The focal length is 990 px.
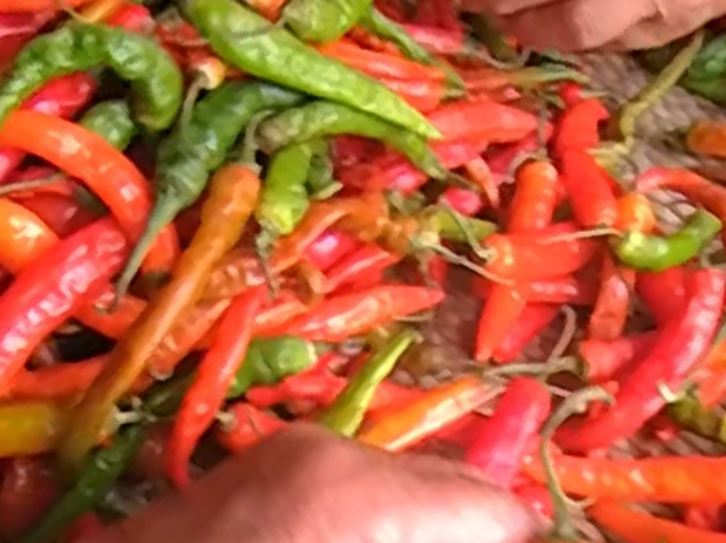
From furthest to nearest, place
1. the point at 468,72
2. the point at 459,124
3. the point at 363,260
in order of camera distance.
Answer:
the point at 468,72
the point at 459,124
the point at 363,260

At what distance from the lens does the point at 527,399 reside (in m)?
0.329

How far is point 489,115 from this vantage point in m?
0.391

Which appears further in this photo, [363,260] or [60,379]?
[363,260]

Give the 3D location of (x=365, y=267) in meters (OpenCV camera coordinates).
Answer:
(0.001, -0.001, 0.340)

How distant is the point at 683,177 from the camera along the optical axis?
411 mm

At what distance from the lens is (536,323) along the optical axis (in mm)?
380

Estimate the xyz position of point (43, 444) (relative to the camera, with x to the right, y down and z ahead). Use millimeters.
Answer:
(-88, 48, 269)

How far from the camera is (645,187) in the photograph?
411mm

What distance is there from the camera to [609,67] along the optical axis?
0.509 m

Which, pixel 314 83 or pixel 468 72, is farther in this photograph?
pixel 468 72

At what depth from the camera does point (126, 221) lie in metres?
0.277

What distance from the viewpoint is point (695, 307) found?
34.5 centimetres

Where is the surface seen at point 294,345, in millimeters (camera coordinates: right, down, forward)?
(-21, 22, 294)

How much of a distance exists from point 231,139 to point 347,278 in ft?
0.232

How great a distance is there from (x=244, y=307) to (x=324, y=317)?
0.042m

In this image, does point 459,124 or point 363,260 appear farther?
point 459,124

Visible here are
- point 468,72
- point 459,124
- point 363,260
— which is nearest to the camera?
point 363,260

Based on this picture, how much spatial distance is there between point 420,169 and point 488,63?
10.0 cm

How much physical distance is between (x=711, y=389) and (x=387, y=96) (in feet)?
0.566

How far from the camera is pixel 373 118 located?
309 millimetres

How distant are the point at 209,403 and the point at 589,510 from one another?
142 mm

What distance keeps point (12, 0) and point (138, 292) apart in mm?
91
